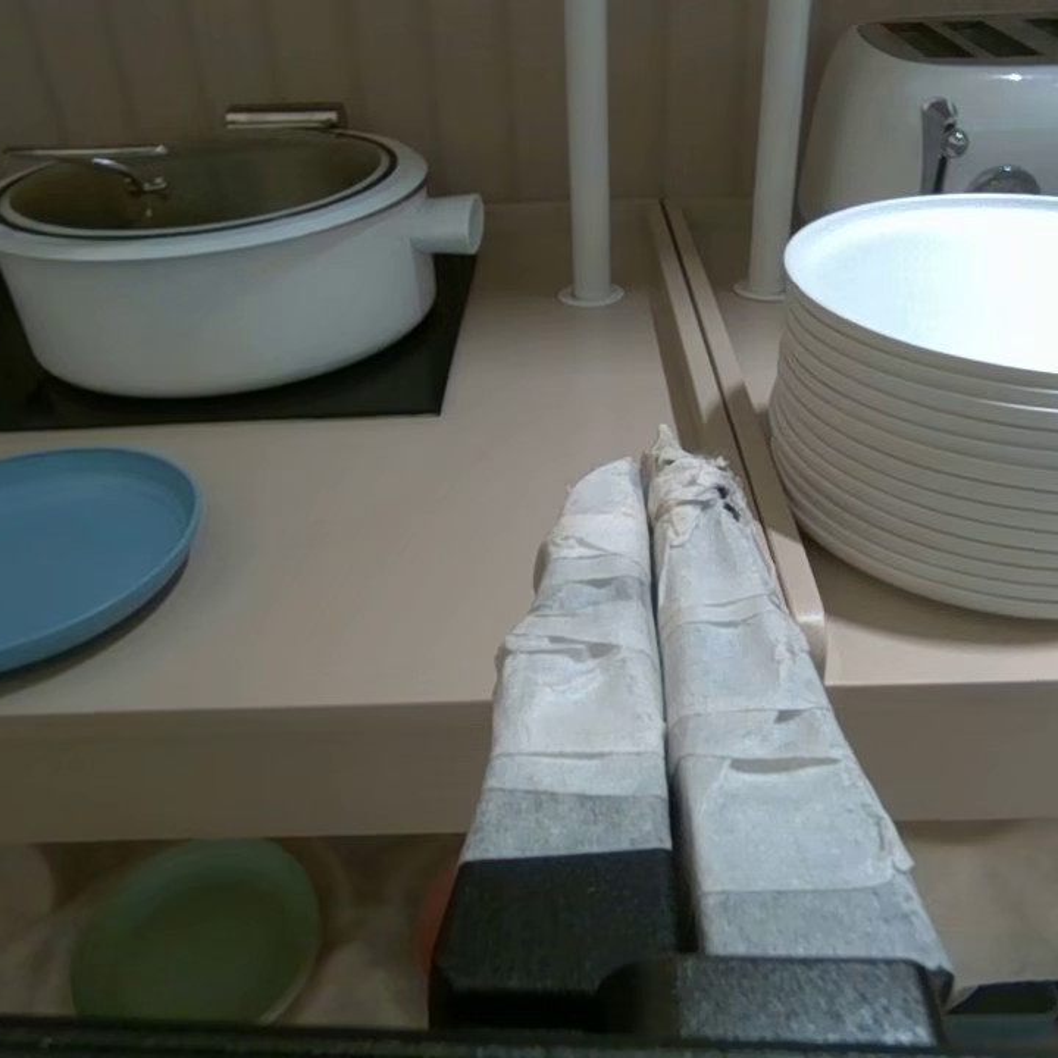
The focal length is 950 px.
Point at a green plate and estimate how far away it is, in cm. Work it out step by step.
Location: (202, 938)
Opposite edges: (86, 925), (319, 933)
Size in pixels = √((319 - 86)² + (933 - 925)²) = 233 px
Actual size ≈ 19.0 cm
Depth = focal length × actual size / size in pixels = 950 × 19.0 / 233 = 77.5 cm
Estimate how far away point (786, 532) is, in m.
0.437
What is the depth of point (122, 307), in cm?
59.3
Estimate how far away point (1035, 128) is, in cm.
65.2
